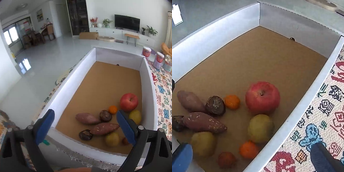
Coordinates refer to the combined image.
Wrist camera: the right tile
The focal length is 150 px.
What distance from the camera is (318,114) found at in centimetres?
30.6

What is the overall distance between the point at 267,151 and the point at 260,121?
80mm

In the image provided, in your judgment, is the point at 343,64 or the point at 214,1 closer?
the point at 343,64

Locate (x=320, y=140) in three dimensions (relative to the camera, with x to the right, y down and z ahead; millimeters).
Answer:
(134, 111, 269)

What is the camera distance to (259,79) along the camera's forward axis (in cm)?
35.6

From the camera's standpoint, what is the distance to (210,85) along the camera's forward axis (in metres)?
0.343

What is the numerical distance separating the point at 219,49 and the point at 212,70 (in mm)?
88

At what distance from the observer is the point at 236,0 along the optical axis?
2182mm

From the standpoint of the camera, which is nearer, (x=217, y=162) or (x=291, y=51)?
(x=217, y=162)

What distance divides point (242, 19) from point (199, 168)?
16.76 inches

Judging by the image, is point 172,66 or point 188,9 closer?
point 172,66

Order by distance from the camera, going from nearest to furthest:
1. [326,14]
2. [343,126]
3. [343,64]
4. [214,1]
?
[343,126], [343,64], [326,14], [214,1]

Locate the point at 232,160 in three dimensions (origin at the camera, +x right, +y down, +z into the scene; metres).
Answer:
(-0.044, 0.131, 0.227)

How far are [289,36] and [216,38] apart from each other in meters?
0.239

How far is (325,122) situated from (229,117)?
0.701ft

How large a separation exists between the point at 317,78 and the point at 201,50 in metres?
0.301

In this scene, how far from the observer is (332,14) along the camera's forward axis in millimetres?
1967

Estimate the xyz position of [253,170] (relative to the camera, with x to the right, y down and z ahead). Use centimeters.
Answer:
(-0.5, 9.9, 15.0)

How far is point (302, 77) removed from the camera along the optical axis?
36.5cm

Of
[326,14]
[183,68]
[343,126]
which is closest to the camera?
[343,126]

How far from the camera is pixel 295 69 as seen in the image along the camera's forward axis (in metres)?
0.381

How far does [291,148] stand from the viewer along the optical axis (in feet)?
0.855

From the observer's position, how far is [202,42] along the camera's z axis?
0.358m
